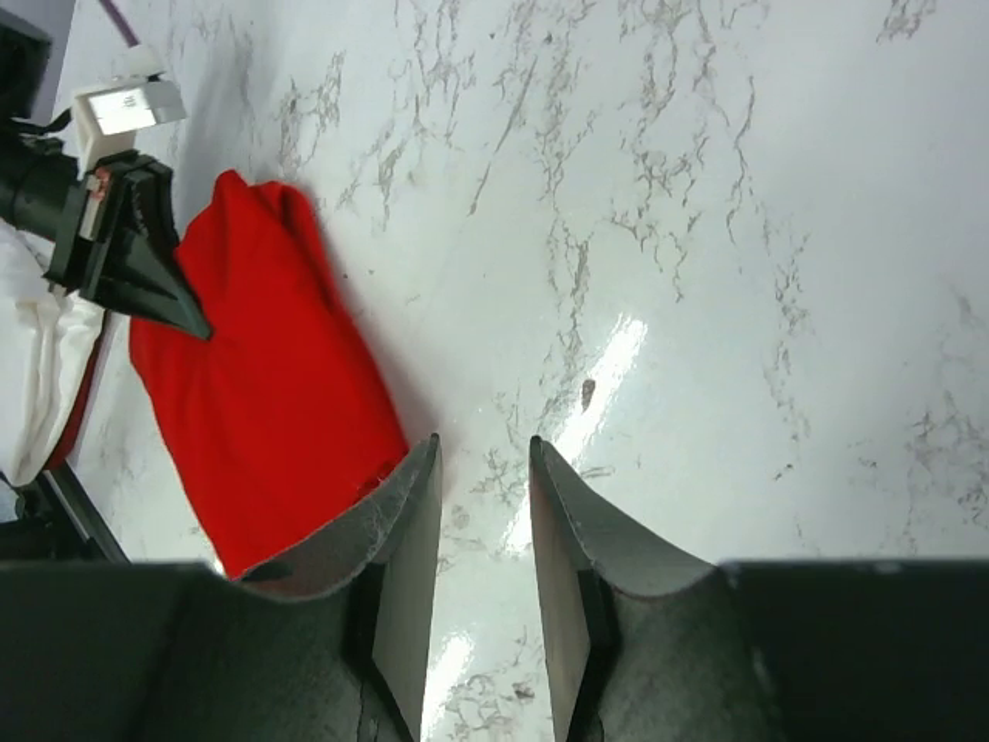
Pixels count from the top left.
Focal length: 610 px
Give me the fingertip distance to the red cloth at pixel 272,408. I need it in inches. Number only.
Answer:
11.8
